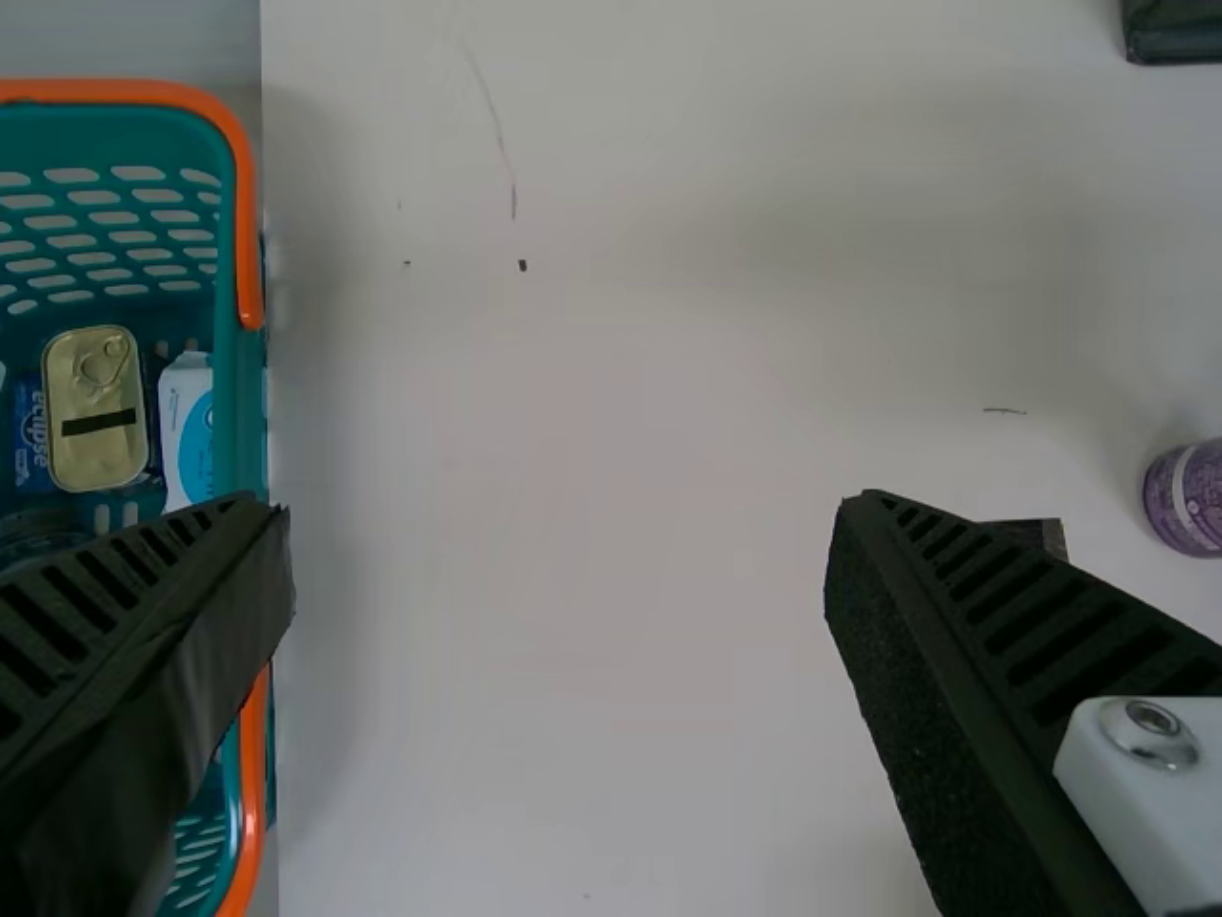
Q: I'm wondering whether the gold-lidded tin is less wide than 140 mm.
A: yes
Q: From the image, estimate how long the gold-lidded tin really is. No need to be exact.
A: 100 mm
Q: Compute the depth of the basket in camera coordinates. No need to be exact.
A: 379 mm
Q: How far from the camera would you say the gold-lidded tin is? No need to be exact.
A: 446 mm
